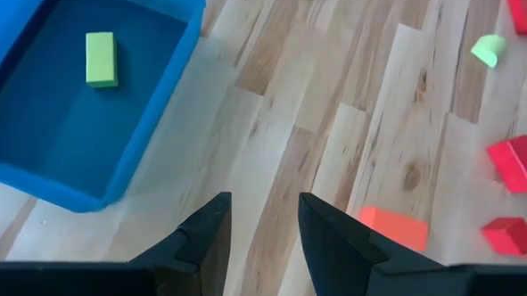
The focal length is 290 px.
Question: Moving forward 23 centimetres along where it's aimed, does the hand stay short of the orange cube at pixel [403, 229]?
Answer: No

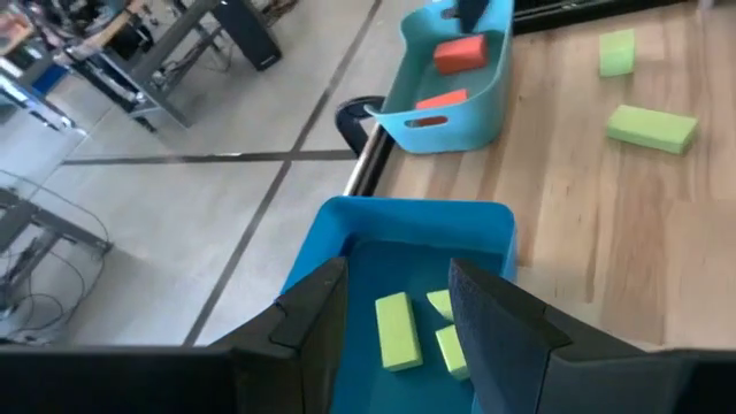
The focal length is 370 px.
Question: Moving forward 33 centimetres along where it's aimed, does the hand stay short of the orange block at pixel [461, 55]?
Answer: Yes

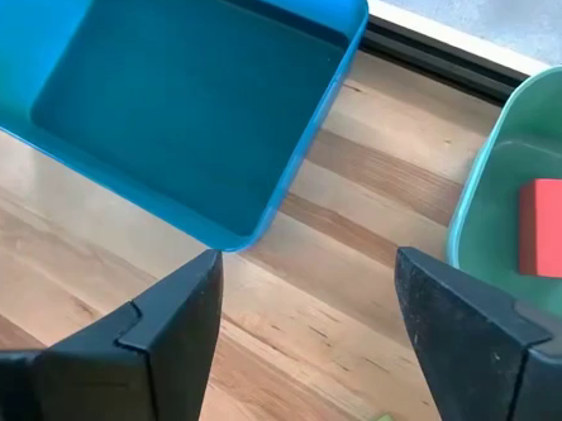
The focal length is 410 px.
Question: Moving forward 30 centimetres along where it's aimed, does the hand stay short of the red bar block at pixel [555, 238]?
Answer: No

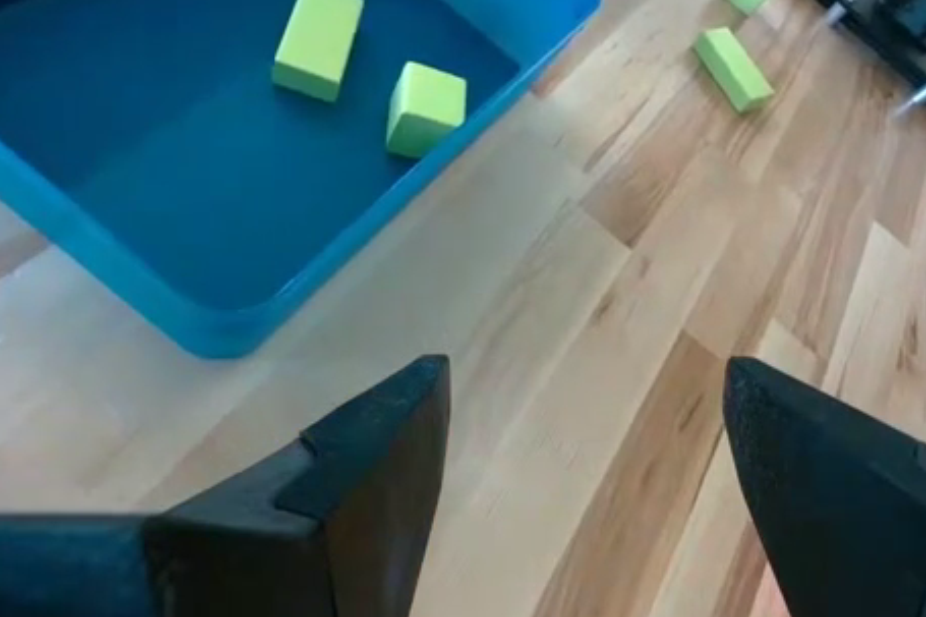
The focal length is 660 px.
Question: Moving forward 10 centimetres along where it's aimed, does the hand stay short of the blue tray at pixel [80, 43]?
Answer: Yes

